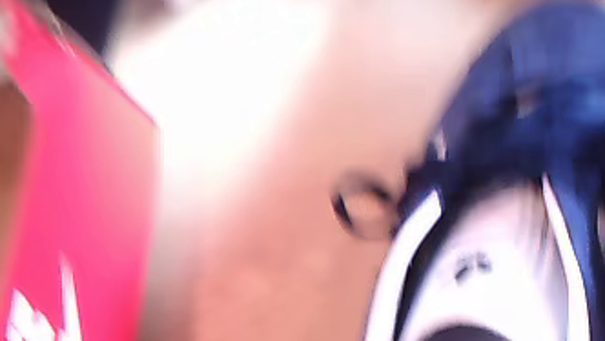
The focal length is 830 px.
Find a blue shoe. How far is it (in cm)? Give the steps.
Pixel: (536, 258)
Opposite edges: (373, 300), (604, 331)
Apparent size = √((604 - 373)² + (331 - 300)²) = 233 px
True size ≈ 7.6 cm
Distance = focal length · true size / apparent size = 830 · 7.6 / 233 = 27.1 cm
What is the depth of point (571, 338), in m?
0.239
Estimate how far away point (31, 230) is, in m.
0.338
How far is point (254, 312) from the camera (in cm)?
38.6
